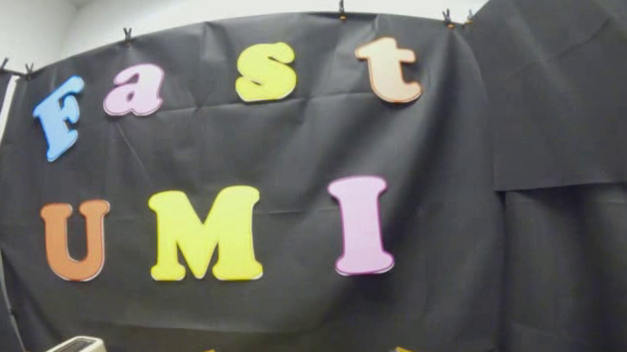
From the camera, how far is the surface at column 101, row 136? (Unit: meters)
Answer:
0.939 m
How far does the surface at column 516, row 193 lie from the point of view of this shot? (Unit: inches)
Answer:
31.6 in
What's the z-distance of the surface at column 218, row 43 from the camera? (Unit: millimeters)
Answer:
1053 mm
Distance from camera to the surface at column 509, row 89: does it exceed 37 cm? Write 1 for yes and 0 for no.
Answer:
1
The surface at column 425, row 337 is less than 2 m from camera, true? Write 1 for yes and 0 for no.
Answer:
1
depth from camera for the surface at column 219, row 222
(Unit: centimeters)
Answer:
90.8 cm
